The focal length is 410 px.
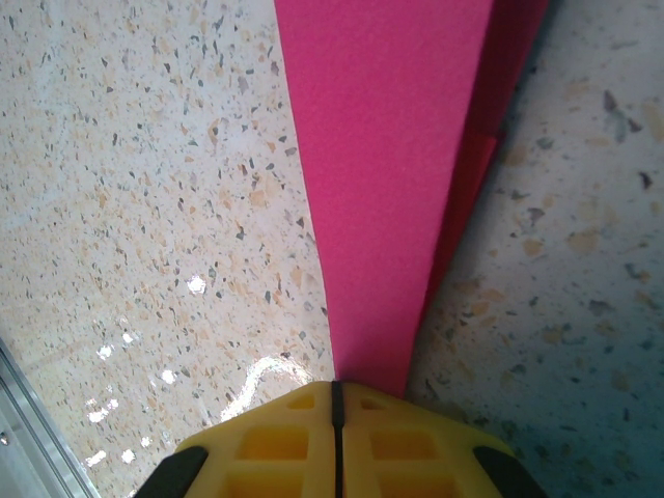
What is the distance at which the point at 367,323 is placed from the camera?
0.262 feet

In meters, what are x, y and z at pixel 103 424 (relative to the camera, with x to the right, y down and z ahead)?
(-0.106, 0.079, 0.186)

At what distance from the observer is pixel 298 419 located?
2.81 inches

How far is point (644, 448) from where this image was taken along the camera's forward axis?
0.200 ft

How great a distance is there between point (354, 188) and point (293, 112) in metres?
0.020

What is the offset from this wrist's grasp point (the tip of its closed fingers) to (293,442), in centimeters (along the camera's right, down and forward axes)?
(-0.8, -0.2, -2.3)

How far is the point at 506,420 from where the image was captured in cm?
7.3

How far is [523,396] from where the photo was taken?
70mm

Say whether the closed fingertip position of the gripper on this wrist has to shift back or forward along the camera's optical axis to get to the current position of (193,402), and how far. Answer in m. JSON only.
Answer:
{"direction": "forward", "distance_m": 0.041}

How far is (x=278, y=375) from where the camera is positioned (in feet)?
0.347

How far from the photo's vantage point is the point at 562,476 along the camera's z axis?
69 mm

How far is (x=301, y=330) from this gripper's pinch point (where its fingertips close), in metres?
0.019

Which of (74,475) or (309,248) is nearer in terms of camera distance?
(309,248)

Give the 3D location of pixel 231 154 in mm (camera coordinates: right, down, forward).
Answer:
(-24, -24, 97)

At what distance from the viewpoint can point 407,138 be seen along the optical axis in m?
0.065

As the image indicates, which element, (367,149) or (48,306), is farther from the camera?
(48,306)

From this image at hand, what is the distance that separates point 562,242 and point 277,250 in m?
0.059

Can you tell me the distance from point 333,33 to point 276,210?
0.129 feet

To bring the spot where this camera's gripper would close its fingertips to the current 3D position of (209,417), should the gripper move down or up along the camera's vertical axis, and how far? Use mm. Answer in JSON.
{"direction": "down", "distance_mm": 19}

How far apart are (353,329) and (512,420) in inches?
1.30

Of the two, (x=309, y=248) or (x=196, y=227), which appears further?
(x=196, y=227)

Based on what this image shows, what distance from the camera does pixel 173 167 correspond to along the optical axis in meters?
0.112

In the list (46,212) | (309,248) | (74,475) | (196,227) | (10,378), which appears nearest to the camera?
(309,248)

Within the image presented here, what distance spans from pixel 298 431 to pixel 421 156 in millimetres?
50

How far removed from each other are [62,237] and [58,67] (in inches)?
2.57

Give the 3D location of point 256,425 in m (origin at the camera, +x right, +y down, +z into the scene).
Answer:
(-0.013, 0.030, 0.069)

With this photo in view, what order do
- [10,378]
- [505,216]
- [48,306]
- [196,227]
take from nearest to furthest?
1. [505,216]
2. [196,227]
3. [48,306]
4. [10,378]
